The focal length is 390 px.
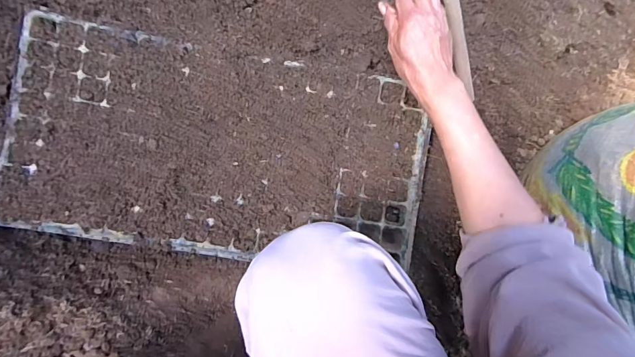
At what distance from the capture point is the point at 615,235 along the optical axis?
0.385 m

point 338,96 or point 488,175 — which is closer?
point 488,175

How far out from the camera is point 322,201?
50.9 cm

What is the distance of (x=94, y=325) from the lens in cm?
51.4

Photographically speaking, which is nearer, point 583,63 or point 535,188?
point 535,188

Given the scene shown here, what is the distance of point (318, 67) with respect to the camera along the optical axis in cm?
51.0

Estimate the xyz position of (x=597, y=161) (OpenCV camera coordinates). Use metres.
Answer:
(0.319, -0.020, 0.422)

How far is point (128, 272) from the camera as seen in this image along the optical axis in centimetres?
55.1

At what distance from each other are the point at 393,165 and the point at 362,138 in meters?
0.055

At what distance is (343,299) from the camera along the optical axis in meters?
0.266

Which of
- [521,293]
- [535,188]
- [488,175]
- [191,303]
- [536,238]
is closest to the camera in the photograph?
[521,293]

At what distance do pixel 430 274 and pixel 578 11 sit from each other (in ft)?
1.436

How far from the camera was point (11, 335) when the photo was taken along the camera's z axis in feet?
1.560

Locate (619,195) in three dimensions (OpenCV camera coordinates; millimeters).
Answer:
(320, 18, 390)

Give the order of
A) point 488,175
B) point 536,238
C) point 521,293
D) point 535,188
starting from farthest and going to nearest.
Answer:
point 535,188 → point 488,175 → point 536,238 → point 521,293

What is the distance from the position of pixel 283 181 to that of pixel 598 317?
363 millimetres

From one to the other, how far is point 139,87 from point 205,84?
8.4cm

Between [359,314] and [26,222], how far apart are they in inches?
17.88

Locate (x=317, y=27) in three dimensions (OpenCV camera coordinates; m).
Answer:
(0.001, -0.214, 0.551)

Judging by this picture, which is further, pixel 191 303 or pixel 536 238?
pixel 191 303

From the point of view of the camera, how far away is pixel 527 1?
491mm

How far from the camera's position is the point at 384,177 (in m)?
0.506

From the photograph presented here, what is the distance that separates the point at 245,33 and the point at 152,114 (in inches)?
6.39
